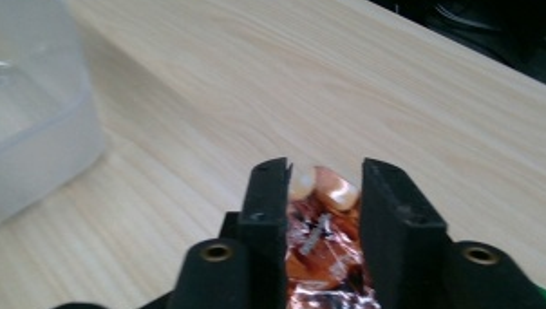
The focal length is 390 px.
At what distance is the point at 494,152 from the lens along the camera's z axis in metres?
0.23

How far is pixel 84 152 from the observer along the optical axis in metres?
0.21

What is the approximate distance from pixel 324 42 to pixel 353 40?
2.3 cm

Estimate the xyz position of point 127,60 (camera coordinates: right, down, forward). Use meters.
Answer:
(-0.105, -0.068, 0.289)

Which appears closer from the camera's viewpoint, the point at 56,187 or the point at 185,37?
the point at 56,187

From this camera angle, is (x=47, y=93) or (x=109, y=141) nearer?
(x=109, y=141)

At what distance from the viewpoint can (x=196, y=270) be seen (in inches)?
2.57

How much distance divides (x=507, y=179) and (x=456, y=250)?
0.18m

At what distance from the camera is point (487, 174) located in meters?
0.23

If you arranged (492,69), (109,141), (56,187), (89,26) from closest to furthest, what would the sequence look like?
(56,187)
(109,141)
(492,69)
(89,26)

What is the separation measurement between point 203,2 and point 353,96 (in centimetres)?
16.3

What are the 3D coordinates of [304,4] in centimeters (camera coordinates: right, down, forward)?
(2.7, -12.8, 33.6)

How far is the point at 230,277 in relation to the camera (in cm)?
6.4

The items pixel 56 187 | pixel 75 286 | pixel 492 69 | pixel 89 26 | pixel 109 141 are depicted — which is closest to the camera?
pixel 75 286

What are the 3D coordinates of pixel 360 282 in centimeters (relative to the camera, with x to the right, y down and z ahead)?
(3.9, 5.7, 17.2)

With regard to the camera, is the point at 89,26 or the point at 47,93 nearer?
the point at 47,93

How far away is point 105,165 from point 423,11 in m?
1.48

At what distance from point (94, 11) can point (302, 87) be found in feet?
0.63

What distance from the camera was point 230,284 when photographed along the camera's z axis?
2.42 inches

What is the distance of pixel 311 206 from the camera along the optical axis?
20.0 centimetres

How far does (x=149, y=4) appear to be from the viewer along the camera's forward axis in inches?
13.26

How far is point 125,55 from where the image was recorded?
0.29 metres

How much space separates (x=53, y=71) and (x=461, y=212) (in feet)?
0.83
